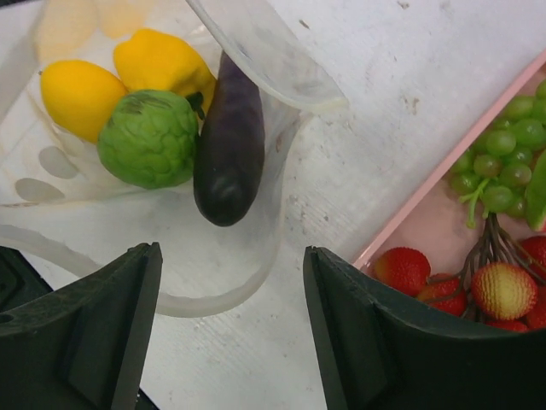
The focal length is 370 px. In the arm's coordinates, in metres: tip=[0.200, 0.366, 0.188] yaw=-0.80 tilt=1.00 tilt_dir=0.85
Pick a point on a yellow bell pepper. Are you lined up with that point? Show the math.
Yellow bell pepper: pixel (159, 63)
Where the gripper would land if lowered straight down: (260, 251)
Offset right in the picture ≈ -0.074 m
Offset up in the picture ≈ 0.147 m
Picture right, in the arm's axes = (cos(yaw), sin(yaw)) = (cos(-0.80), sin(-0.80)) = (0.697, -0.717)
Picture up, in the arm's axes = (-sin(yaw), cos(yaw)) = (0.717, 0.697)
Move = offset right * picture right + offset up * picture up = -0.074 * (0.697, -0.717) + 0.147 * (0.717, 0.697) = (0.054, 0.156) m
Goal = tip + move = (0.200, 0.366) + (0.054, 0.156) = (0.254, 0.522) m
Length of the move = sqrt(0.054^2 + 0.156^2) = 0.165 m
Lined up (within 0.02 m)? 0.165 >= 0.02, so no
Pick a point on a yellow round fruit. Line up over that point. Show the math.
Yellow round fruit: pixel (83, 90)
Where the gripper would land if lowered straight down: (260, 251)
Offset right in the picture ≈ -0.136 m
Offset up in the picture ≈ 0.128 m
Picture right, in the arm's axes = (cos(yaw), sin(yaw)) = (cos(-0.80), sin(-0.80)) = (0.697, -0.717)
Picture up, in the arm's axes = (-sin(yaw), cos(yaw)) = (0.717, 0.697)
Move = offset right * picture right + offset up * picture up = -0.136 * (0.697, -0.717) + 0.128 * (0.717, 0.697) = (-0.003, 0.187) m
Goal = tip + move = (0.200, 0.366) + (-0.003, 0.187) = (0.197, 0.553) m
Length of the move = sqrt((-0.003)^2 + 0.187^2) = 0.187 m
Lined up already (within 0.02 m)? 0.187 >= 0.02, so no
